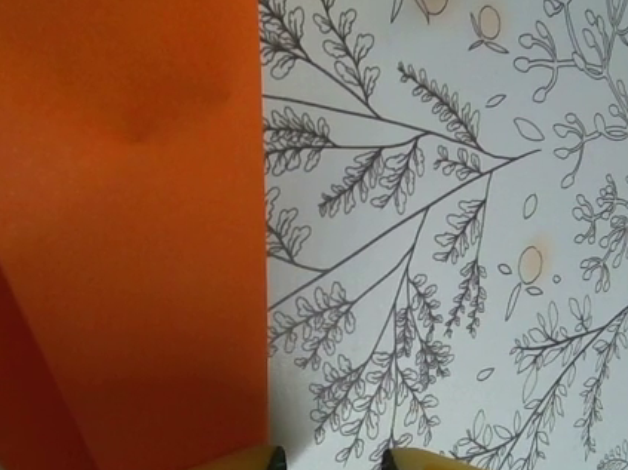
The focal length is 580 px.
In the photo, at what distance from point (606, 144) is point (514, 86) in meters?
0.040

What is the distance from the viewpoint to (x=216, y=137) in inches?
3.36

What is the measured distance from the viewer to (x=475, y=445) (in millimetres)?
128

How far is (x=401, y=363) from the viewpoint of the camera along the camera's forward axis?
11.3 centimetres

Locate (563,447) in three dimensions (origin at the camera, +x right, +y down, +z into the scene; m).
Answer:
(0.066, 0.056, 0.148)

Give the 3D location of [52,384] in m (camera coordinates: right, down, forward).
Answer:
(-0.035, 0.020, 0.077)

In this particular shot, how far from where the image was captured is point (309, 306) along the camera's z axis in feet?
0.329

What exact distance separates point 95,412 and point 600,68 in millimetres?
139

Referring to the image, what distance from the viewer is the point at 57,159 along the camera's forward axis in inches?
2.90

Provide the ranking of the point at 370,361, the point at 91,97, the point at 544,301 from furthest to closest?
1. the point at 544,301
2. the point at 370,361
3. the point at 91,97

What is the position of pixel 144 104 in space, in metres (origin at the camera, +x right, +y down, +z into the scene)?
(-0.023, -0.017, 0.079)

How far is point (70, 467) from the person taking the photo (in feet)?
0.258

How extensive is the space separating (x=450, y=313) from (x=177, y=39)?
2.98 inches

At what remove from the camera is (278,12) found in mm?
94

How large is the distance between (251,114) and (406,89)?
0.035m

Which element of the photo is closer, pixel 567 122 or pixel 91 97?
pixel 91 97

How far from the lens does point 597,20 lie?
0.144m

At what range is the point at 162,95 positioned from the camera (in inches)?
3.15

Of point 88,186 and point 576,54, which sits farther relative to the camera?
point 576,54

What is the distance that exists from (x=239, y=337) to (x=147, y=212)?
0.025m

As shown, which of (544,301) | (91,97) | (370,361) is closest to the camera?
(91,97)

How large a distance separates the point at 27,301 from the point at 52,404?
0.58 inches

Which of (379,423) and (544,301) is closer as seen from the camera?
(379,423)
